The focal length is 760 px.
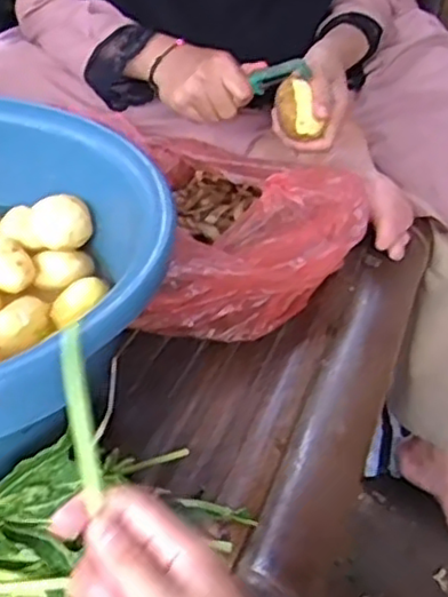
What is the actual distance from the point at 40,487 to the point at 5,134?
1.028 ft

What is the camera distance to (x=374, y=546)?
1.245 metres

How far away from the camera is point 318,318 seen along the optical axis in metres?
0.708

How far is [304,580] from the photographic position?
517mm

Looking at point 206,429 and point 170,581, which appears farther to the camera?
point 206,429

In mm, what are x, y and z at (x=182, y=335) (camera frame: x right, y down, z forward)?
(-38, 33, 678)

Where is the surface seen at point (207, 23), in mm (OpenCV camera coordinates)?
(-20, -331, 898)

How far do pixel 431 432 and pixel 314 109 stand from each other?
0.566 m

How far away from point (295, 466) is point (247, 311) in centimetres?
15.8

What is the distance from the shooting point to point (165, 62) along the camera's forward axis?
79.2 centimetres

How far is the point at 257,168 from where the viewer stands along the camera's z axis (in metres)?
0.803

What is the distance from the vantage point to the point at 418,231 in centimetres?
84.9

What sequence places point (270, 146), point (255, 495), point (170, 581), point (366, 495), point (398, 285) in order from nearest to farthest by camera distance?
point (170, 581) → point (255, 495) → point (398, 285) → point (270, 146) → point (366, 495)

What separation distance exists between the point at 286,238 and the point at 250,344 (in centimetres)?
10.0

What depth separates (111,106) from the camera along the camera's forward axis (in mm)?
836

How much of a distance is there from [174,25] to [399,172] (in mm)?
321

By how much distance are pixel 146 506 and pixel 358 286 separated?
454mm

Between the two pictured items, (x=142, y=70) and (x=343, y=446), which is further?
(x=142, y=70)

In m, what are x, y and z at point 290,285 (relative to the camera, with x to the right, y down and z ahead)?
(0.059, -0.012, 0.682)

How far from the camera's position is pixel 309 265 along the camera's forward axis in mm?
683

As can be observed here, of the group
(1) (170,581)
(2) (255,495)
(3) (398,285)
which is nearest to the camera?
(1) (170,581)

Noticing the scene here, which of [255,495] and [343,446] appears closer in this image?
[255,495]

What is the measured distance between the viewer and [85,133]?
2.009ft
